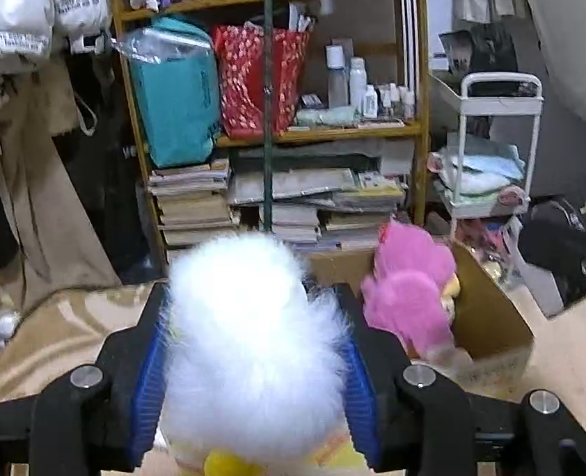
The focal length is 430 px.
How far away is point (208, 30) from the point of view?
0.860 m

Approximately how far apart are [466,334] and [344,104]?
778 mm

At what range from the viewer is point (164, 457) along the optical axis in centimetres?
29.9

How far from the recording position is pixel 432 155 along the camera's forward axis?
959mm

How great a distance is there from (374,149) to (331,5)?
42.7cm

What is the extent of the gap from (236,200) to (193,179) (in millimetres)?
121

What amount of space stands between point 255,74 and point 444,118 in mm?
490

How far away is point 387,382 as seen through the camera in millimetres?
82

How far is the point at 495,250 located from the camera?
115.7 centimetres

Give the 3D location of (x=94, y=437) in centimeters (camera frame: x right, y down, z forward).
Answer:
(-3.4, 3.7, 6.5)

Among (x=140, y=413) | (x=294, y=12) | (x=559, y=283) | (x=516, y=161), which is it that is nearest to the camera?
(x=140, y=413)

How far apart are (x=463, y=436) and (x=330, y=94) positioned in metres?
1.010

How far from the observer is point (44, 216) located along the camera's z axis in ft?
3.019

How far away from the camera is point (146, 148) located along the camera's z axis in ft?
3.114

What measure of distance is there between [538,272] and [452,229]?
31.69 inches

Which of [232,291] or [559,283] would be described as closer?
[232,291]

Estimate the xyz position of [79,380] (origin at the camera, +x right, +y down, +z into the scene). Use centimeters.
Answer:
(-4.0, 2.9, 7.3)

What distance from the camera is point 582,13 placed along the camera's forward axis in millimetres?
649

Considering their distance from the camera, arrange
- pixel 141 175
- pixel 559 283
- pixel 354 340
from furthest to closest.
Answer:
pixel 141 175, pixel 559 283, pixel 354 340

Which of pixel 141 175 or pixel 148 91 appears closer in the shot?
pixel 148 91

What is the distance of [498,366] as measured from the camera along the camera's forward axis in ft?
0.784

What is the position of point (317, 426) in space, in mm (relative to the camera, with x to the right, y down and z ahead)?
(6, 44, 93)

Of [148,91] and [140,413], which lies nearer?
[140,413]
